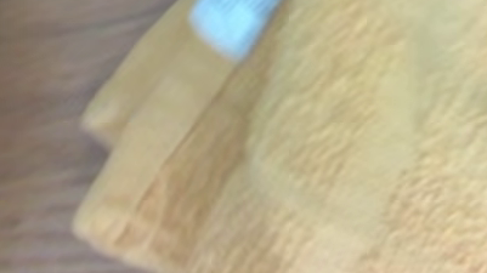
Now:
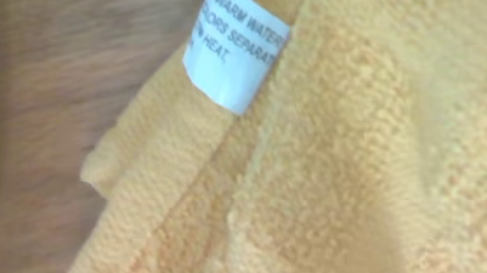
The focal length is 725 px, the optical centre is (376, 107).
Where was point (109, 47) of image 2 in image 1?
out of view
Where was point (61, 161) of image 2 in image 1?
[43, 86]
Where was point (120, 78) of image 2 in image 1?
[103, 13]
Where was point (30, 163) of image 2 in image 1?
[13, 87]
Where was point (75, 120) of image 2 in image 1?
[58, 50]
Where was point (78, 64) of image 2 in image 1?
[63, 0]
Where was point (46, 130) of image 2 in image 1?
[30, 57]
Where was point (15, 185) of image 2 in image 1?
out of view
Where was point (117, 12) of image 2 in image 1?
out of view
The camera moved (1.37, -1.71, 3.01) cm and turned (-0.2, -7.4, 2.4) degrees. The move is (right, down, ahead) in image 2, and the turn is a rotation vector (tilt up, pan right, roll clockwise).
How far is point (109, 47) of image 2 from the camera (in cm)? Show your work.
In image 1: out of view, so can't triangulate
Depth by eye ≈ 18.5 cm
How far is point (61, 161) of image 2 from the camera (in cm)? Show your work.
In image 1: (43, 86)
Lens distortion: small
Corrected for the turn = (43, 86) rotated by (0.2, 7.4, -2.4) degrees = (150, 96)
Disparity in x = 150 - 61 = 89 px
Pixels from centre = 150 - 376 = -226 px
Depth = (focal length × move right - pixels from centre × move ahead) / disparity = (725 × 1.37 - (-226) × 3.01) / 89 = (993.25 - (-680.26)) / 89 = 1673.51 / 89 = 18.8 cm
